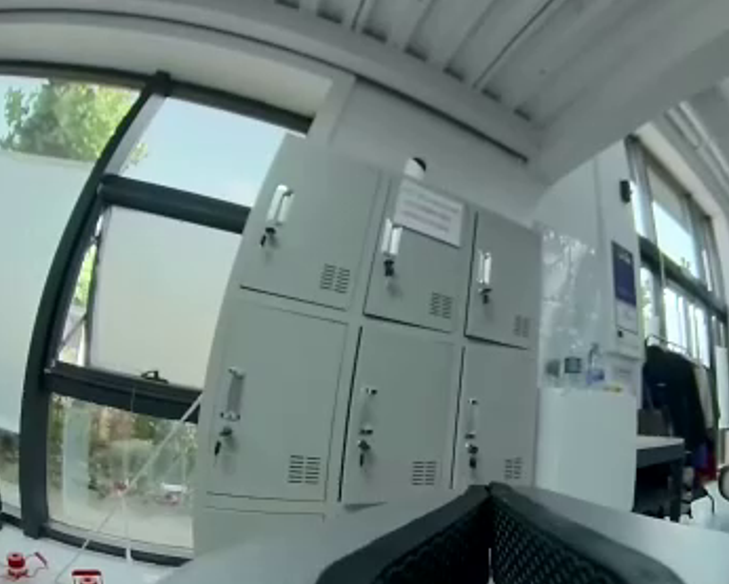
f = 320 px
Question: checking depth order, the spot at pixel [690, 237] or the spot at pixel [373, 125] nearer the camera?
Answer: the spot at pixel [373, 125]

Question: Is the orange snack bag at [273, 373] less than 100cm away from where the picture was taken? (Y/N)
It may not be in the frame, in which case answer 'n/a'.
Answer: n/a

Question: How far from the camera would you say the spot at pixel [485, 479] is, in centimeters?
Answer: 74.7cm

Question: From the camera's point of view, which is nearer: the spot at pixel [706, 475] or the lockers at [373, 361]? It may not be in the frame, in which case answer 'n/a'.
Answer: the lockers at [373, 361]

